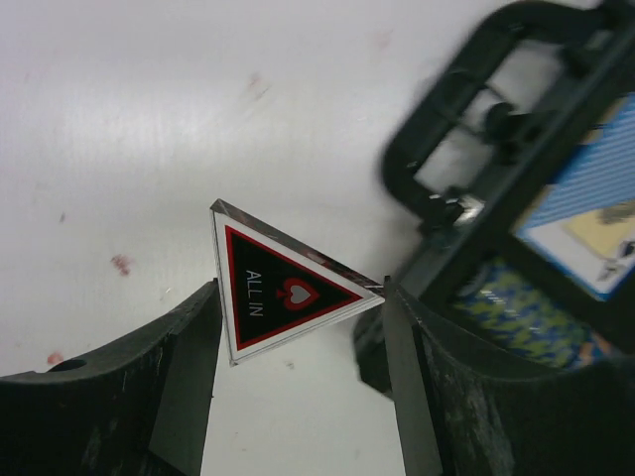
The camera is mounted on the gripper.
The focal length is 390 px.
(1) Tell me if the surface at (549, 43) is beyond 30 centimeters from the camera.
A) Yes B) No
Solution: B)
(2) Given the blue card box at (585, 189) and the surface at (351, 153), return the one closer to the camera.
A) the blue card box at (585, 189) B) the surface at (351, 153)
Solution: A)
